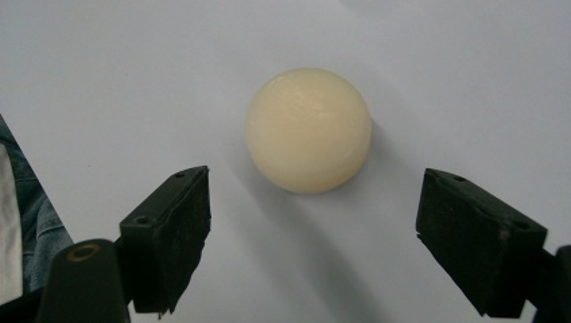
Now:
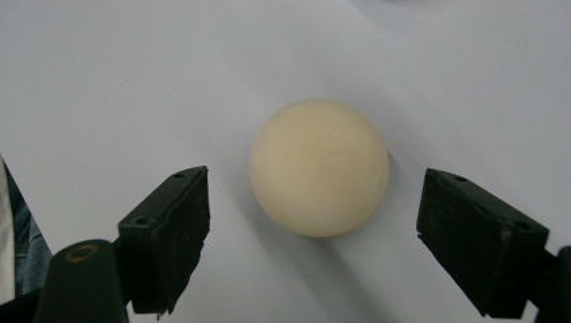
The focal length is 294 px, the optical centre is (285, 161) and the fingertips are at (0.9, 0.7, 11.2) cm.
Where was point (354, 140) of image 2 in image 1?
[339, 100]
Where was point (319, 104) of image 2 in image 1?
[306, 72]
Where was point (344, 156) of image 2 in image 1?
[329, 113]
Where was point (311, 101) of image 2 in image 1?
[298, 71]
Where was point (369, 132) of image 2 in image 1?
[352, 93]
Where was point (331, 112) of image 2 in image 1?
[317, 77]
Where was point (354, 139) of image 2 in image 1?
[339, 98]
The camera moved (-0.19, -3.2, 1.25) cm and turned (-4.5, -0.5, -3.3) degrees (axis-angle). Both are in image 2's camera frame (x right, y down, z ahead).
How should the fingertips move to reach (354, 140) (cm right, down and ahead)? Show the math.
In image 1: (339, 100)
Lens distortion: small
With the camera's turn undone = (339, 100) rotated by (4.5, 0.5, 3.3) degrees = (347, 79)
Disparity in y = 79 - 140 = -61 px
Pixels from centre = 79 - 161 = -82 px
Depth = (focal length * move down - pixels from centre * move ahead) / disparity = (294 * (-3.2) - (-82) * 1.25) / (-61) = (-940.8 - (-102.5)) / (-61) = -838.3 / (-61) = 13.7 cm
Right of the camera = (x - centre x) * depth / focal length = (354 - 285) * 13.7 / 294 = 3.2 cm
Down from the camera = (y - centre y) * depth / focal length = (140 - 161) * 13.7 / 294 = -1.0 cm
From the fingertips = (right, down, depth) - fingertips = (3.2, -1.0, 13.7) - (0.9, 0.7, 11.2) = (2.3, -1.7, 2.5) cm
If I closed now, would that point be between the fingertips? no
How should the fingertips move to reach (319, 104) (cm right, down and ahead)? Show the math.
In image 1: (306, 72)
Lens distortion: small
With the camera's turn undone = (306, 72) rotated by (4.5, 0.5, 3.3) degrees = (315, 48)
Disparity in y = 48 - 104 = -56 px
Pixels from centre = 48 - 161 = -113 px
Depth = (focal length * move down - pixels from centre * move ahead) / disparity = (294 * (-3.2) - (-113) * 1.25) / (-56) = (-940.8 - (-141.25)) / (-56) = -799.55 / (-56) = 14.3 cm
Right of the camera = (x - centre x) * depth / focal length = (319 - 285) * 14.3 / 294 = 1.7 cm
Down from the camera = (y - centre y) * depth / focal length = (104 - 161) * 14.3 / 294 = -2.8 cm
From the fingertips = (right, down, depth) - fingertips = (1.7, -2.8, 14.3) - (0.9, 0.7, 11.2) = (0.8, -3.5, 3.1) cm
If I closed now, would that point be between the fingertips? no
